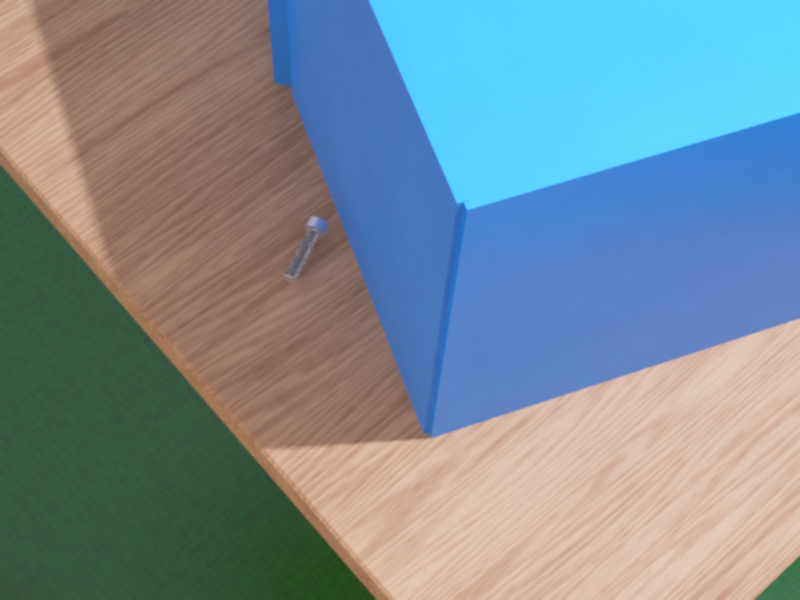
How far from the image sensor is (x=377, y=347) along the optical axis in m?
0.73

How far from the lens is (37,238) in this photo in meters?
1.46

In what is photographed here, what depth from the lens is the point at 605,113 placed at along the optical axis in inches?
20.37

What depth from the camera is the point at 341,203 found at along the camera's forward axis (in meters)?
0.74

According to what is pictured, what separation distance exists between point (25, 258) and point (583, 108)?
104.8 cm

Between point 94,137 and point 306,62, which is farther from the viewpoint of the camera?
point 94,137

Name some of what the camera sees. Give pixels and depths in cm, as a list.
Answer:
- bolt [306,247]: 74.4 cm

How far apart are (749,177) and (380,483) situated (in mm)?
252

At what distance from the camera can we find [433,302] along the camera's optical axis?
0.59 metres

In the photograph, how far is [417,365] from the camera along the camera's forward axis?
0.67m

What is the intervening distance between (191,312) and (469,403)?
0.17 m

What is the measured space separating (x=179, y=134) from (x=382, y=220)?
0.19 meters

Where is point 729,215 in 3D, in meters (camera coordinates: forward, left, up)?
(0.585, -0.143, 0.037)

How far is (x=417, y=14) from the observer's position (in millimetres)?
536

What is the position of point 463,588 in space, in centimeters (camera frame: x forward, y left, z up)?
(67.1, -3.2, -14.4)

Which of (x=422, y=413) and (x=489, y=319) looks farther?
(x=422, y=413)

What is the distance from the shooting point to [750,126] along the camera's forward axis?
517mm

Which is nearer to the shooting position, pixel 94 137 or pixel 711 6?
pixel 711 6
